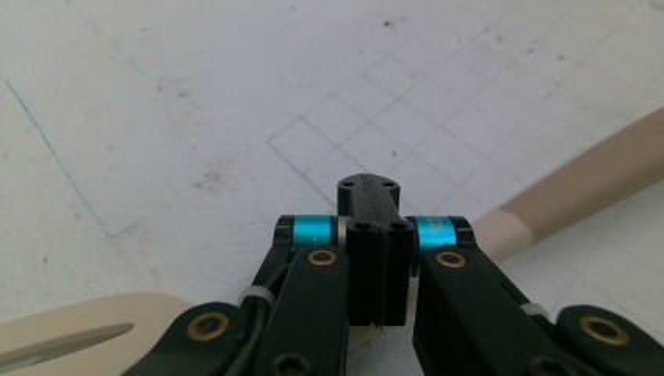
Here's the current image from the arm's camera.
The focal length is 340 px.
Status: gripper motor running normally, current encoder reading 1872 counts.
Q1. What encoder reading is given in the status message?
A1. The encoder reading given is 1872 counts.

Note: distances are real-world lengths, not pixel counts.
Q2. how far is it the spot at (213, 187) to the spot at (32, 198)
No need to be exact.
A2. Approximately 76 mm

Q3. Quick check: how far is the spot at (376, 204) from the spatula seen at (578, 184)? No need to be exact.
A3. Approximately 86 mm

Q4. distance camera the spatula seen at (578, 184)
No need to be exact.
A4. Approximately 123 mm

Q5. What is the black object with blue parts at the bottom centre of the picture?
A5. A robotic gripper

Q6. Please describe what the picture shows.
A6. The picture shows a black gripper with bright blue parts in front of a beige and brown utensil lying on a marked white surface, on which a faint grid is drawn.

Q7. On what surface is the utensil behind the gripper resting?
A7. A white surface with drawn lines

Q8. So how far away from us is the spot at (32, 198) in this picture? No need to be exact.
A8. Approximately 139 mm

